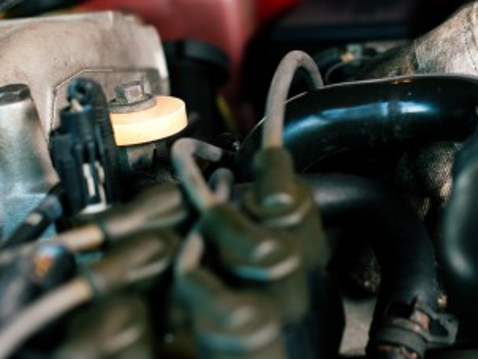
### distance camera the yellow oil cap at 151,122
Roughly 79.2 cm from the viewpoint.

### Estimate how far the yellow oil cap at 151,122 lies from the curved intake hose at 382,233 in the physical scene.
About 13.7 cm.

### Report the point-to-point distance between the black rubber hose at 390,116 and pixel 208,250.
15.0 cm

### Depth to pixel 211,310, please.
I'd say 60.4 cm.

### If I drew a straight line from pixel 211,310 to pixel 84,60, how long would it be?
About 29.0 cm, straight-line.

